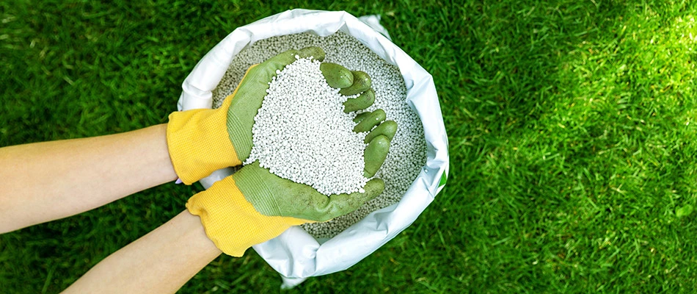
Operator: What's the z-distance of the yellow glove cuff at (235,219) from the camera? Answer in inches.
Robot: 22.7 inches
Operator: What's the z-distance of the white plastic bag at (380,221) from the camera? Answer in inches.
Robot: 24.6 inches
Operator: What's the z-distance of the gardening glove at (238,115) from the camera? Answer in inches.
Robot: 23.3 inches
